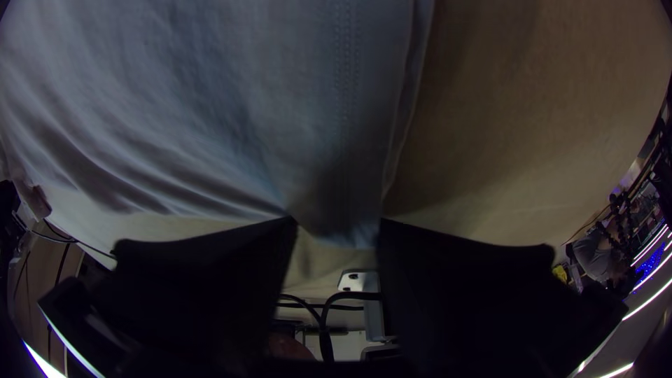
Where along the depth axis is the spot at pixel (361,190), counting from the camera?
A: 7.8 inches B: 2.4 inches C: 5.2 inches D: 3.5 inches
D
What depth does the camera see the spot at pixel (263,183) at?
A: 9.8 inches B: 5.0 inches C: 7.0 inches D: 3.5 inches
D
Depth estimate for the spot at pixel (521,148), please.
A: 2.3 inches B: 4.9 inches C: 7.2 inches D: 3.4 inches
D
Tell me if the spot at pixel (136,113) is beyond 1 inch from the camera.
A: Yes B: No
A
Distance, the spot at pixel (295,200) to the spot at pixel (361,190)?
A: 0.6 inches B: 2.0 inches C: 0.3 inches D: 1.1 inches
D
